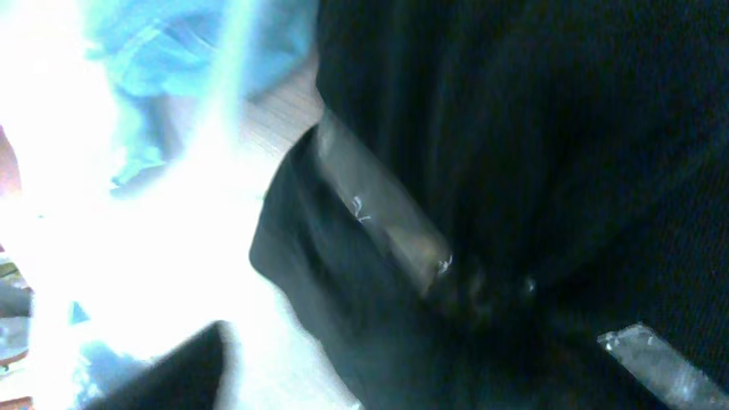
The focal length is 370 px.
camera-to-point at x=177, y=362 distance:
70 millimetres
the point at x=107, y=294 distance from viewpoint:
382 millimetres
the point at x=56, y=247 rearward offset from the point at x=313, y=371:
181 millimetres
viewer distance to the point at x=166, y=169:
308 millimetres
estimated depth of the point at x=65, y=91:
303 millimetres
